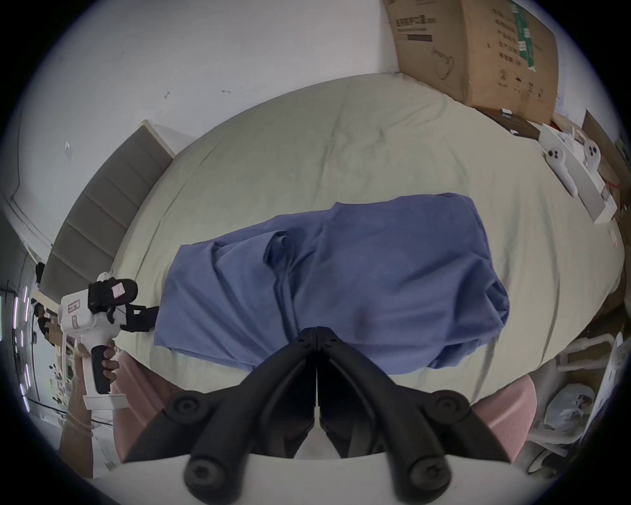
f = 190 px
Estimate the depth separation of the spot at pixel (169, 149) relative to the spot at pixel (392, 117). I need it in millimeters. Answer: 575
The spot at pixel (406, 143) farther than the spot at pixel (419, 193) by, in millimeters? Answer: 55
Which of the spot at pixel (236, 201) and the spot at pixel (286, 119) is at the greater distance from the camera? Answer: spot at pixel (286, 119)
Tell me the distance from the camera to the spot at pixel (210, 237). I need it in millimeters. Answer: 290
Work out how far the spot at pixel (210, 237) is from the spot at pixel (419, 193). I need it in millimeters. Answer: 328
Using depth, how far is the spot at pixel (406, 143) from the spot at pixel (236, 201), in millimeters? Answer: 323
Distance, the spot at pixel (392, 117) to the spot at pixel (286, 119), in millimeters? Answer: 317
